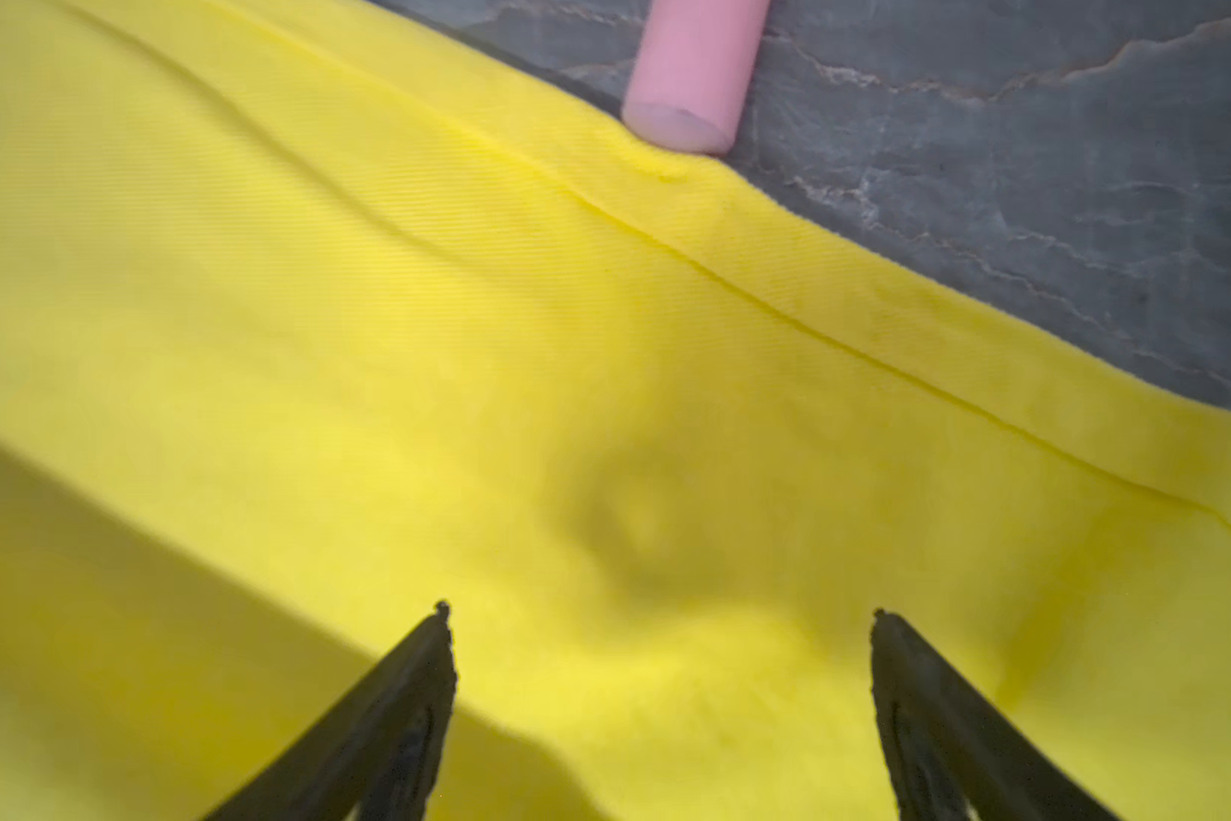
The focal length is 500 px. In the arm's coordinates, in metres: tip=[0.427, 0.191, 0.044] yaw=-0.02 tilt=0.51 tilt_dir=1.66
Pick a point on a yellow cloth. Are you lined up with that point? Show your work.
Yellow cloth: at (371, 343)
Where the gripper would land: (662, 590)
Offset right in the picture ≈ -0.072 m
Offset up in the picture ≈ 0.056 m
Picture right, in the arm's axes = (cos(yaw), sin(yaw)) = (cos(-0.02), sin(-0.02)) = (1.000, -0.020)
Picture up, in the arm's axes = (-sin(yaw), cos(yaw)) = (0.020, 1.000)
Move = offset right × picture right + offset up × picture up = -0.072 × (1.000, -0.020) + 0.056 × (0.020, 1.000) = (-0.071, 0.057) m
New position = tip + move = (0.427, 0.191) + (-0.071, 0.057) = (0.356, 0.248) m
Distance to move = √((-0.071)² + 0.057²) = 0.091 m
Lined up (within 0.02 m)? 0.091 ≥ 0.02, so no
